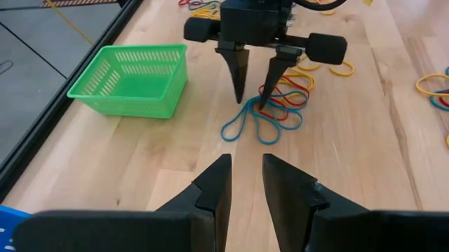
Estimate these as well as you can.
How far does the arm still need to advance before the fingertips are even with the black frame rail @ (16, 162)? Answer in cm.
18.0
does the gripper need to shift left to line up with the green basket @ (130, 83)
Yes.
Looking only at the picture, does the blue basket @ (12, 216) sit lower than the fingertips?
Yes.
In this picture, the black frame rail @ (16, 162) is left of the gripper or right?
left
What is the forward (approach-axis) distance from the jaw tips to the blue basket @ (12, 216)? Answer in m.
0.086
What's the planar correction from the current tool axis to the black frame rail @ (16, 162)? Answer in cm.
30.2 to the left; 9.6 down
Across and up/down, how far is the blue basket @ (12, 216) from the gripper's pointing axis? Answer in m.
0.225 to the left; 0.106 down
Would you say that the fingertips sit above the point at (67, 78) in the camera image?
No.
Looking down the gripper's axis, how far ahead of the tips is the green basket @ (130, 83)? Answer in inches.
11.7
